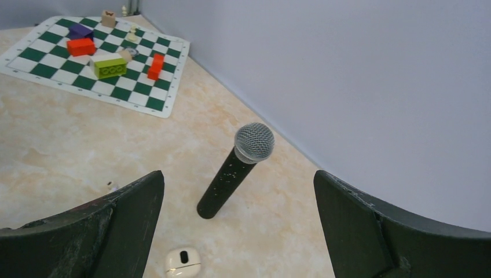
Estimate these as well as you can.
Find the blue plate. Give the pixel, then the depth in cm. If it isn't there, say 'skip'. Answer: skip
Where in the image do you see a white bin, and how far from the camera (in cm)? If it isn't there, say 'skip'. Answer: skip
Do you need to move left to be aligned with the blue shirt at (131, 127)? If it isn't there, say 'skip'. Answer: skip
